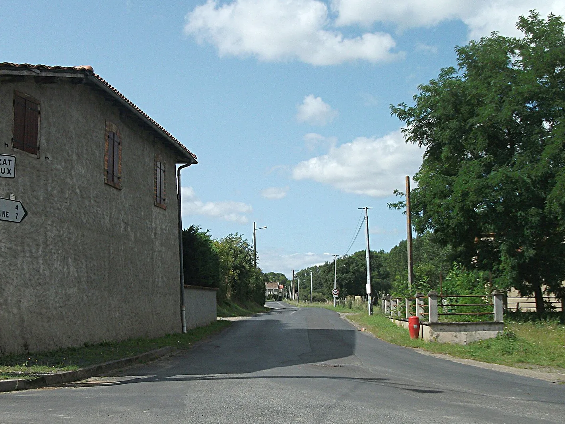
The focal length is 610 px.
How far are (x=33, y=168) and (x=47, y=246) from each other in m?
1.71

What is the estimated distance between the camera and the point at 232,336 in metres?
22.8

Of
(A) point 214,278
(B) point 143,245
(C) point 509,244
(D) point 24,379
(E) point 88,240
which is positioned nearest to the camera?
(D) point 24,379

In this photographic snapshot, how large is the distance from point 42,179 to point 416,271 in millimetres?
20395

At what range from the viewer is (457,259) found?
30.6 metres

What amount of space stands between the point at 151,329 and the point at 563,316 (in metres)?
20.3

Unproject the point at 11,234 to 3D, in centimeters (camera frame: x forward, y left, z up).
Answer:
(1191, 540, -45)

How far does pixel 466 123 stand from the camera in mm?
29362

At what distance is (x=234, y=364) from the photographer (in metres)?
12.8

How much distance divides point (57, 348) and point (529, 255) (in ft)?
67.7

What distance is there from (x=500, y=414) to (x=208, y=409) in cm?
368

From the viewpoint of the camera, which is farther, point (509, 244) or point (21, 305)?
point (509, 244)

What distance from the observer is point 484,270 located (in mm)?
28942

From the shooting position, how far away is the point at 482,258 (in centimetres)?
2922

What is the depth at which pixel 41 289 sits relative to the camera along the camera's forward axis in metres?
12.8

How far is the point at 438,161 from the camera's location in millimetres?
31083

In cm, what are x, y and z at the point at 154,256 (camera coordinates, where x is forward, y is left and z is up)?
(2040, 435, -150)

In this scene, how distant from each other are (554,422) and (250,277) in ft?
169

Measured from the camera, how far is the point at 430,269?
94.8ft

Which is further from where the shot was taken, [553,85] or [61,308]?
[553,85]

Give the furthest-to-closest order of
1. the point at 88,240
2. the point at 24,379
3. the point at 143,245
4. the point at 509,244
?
the point at 509,244 > the point at 143,245 > the point at 88,240 > the point at 24,379

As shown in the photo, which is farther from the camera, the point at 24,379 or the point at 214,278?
the point at 214,278

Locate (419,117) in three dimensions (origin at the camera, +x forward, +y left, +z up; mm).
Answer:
(31355, -6860, 4744)
